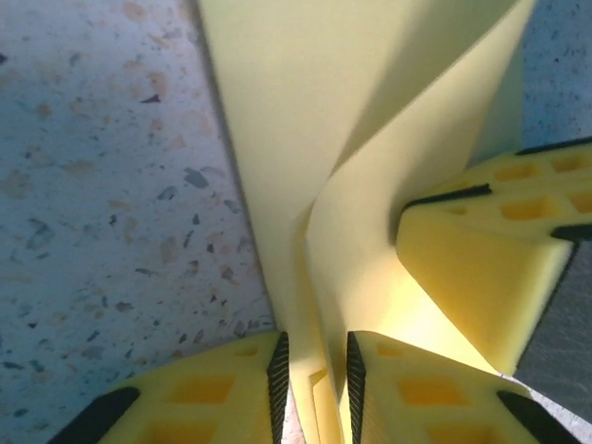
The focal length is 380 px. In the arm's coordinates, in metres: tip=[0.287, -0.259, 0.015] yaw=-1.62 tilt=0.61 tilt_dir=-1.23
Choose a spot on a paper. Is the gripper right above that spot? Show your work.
Paper: pixel (358, 82)
Spot straight below the gripper: (307, 339)
Gap right in the picture ≈ 0.013 m
Gap up in the picture ≈ 0.063 m
Picture right, in the arm's axes = (cos(yaw), sin(yaw)) = (cos(-1.62), sin(-1.62)) = (-0.049, -0.999)
Picture up, in the arm's axes = (-sin(yaw), cos(yaw)) = (0.999, -0.049)
Move = gap right × picture right + gap up × picture up = 0.013 × (-0.049, -0.999) + 0.063 × (0.999, -0.049) = (0.062, -0.016) m
New position = tip + move = (0.287, -0.259) + (0.062, -0.016) = (0.349, -0.275) m
Length of the move = √(0.062² + (-0.016)²) = 0.064 m
Lined up (within 0.02 m)? 0.064 ≥ 0.02, so no
